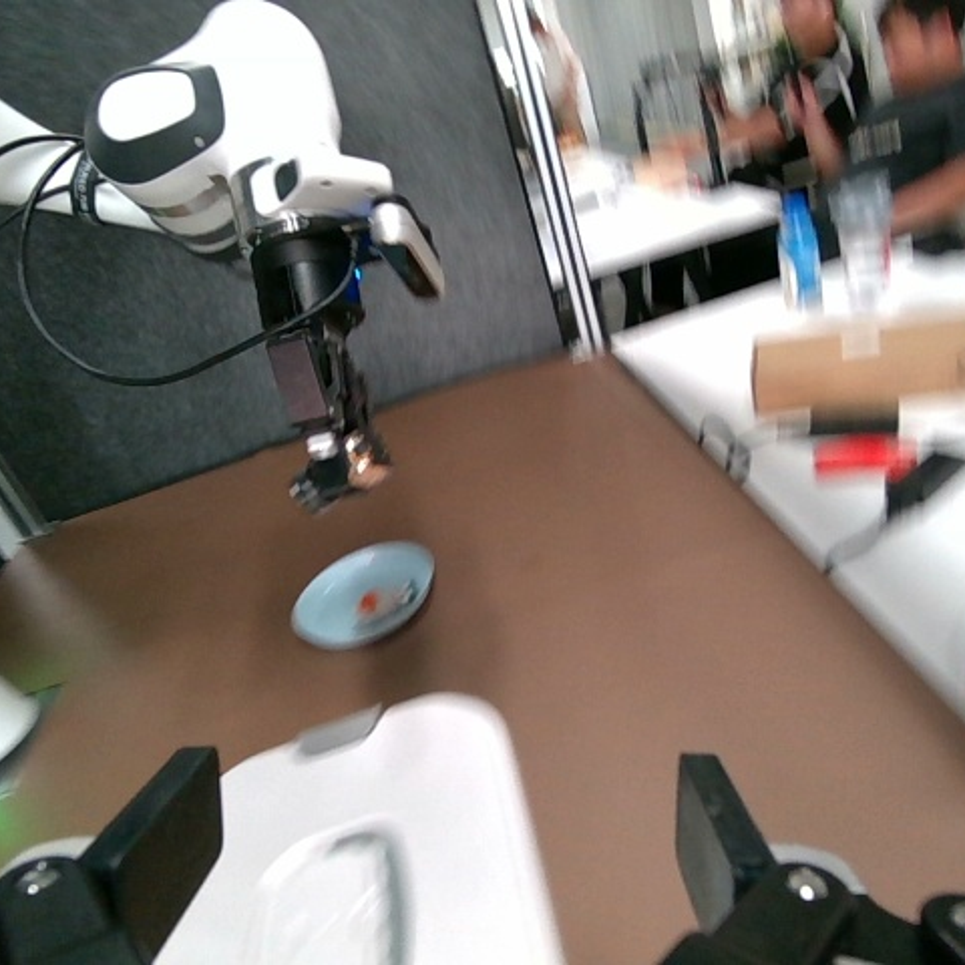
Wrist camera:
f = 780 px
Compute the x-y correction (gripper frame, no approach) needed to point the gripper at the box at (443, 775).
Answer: left 0.030 m, then down 0.168 m
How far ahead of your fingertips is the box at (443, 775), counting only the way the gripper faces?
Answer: about 0.328 m
